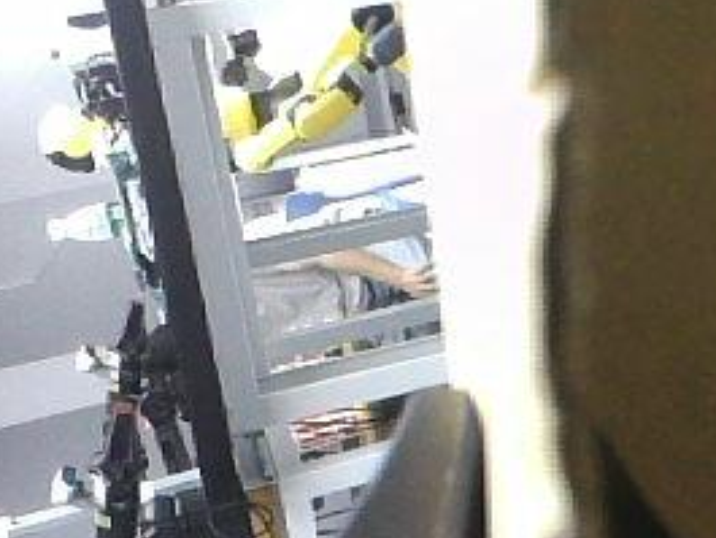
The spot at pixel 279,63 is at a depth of 12 feet.
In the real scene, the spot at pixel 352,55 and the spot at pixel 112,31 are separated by 5 feet, point to point.
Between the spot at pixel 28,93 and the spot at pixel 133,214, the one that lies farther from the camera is the spot at pixel 28,93.
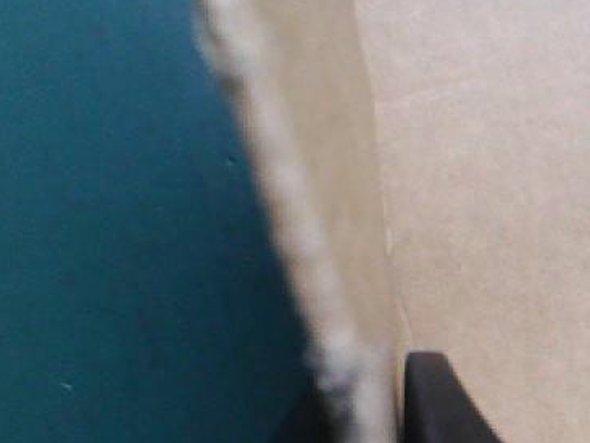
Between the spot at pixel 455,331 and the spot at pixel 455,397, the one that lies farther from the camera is the spot at pixel 455,331.
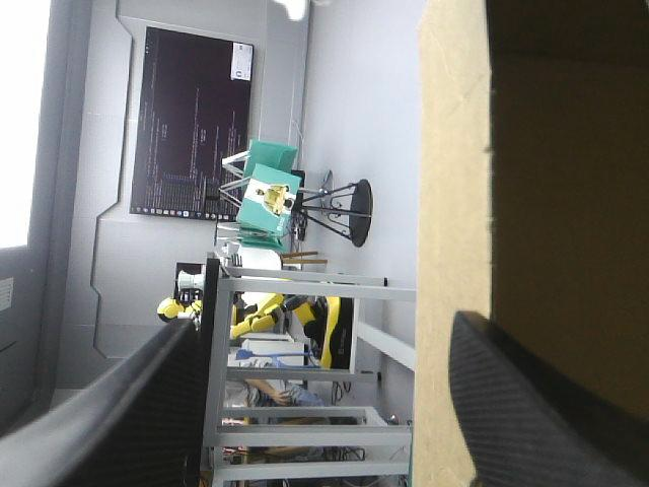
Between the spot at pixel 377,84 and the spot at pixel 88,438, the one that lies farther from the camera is the spot at pixel 377,84.
